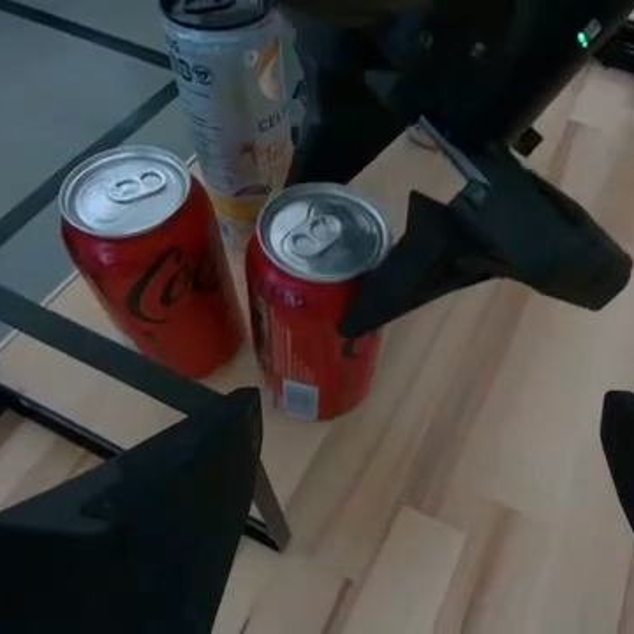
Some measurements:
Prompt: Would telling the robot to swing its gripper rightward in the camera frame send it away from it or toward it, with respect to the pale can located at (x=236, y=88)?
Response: Away from it.

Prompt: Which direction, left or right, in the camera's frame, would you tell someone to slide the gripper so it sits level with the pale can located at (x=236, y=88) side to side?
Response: Left.

